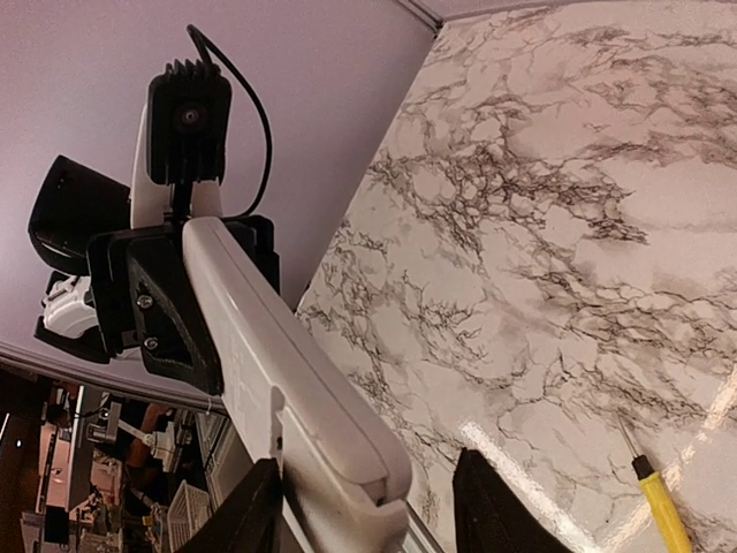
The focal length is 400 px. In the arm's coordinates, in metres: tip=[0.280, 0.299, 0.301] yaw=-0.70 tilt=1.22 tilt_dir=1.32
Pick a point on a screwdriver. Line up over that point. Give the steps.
Screwdriver: pixel (663, 506)
Spot straight below the gripper: (368, 472)
Error right in the image ≈ 0.022 m
Error up in the image ≈ -0.052 m
Image right, in the arm's axes = (cos(yaw), sin(yaw)) = (cos(-0.70), sin(-0.70)) = (0.765, -0.644)
Image up, in the arm's axes = (-sin(yaw), cos(yaw)) = (0.644, 0.765)
Move = error right × image right + error up × image up = 0.022 × (0.765, -0.644) + (-0.052) × (0.644, 0.765) = (-0.017, -0.054) m
Target = tip + move = (0.280, 0.299) + (-0.017, -0.054) = (0.263, 0.245) m
Distance to move = √((-0.017)² + (-0.054)²) = 0.057 m
Lined up to begin with (within 0.02 m)? 0.057 ≥ 0.02, so no
